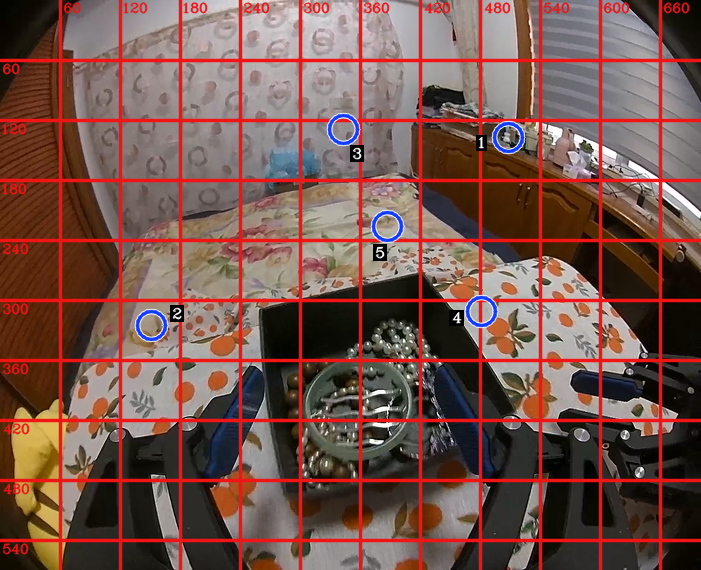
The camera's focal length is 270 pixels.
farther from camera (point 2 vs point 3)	point 3
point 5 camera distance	37.9 inches
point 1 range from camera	50.4 inches
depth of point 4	9.8 inches
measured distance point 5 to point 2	33.6 inches
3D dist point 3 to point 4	74.5 inches
